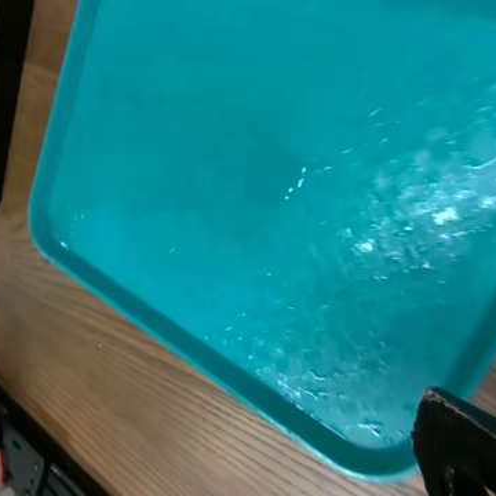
the tray at pixel (323,159) less than 0.5 m from the end effector fingertips
Yes or no?
Answer: yes
